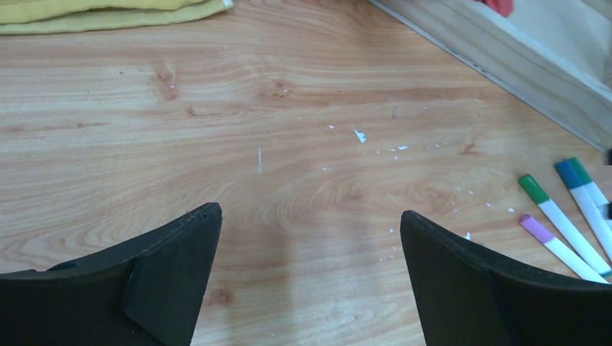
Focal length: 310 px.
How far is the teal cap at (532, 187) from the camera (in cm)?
30.0
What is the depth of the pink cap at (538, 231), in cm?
27.7
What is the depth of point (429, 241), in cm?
11.2
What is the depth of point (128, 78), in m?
0.24
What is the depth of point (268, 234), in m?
0.23
